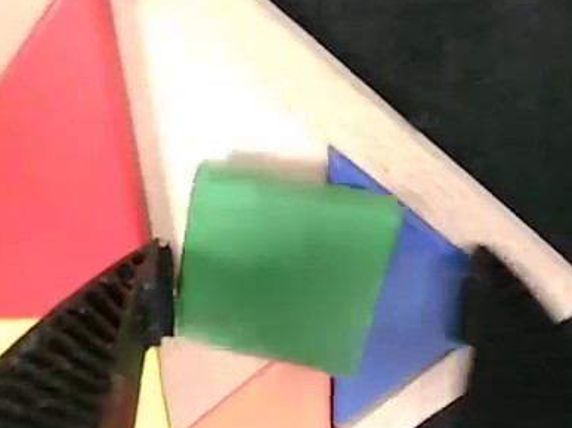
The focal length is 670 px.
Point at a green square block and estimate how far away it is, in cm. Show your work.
Position in the image: (286, 257)
Edge pixels: (184, 249), (378, 288)
Span in pixels = sqrt((378 - 184)^2 + (288 - 249)^2) = 198 px
Real span ≈ 3.8 cm
Distance = focal length * real span / span in pixels = 670 * 3.8 / 198 = 12.9 cm
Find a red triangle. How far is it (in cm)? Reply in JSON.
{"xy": [30, 205], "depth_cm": 13.3}
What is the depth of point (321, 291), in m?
0.129
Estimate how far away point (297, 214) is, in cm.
12.3
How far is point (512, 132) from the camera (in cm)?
12.8
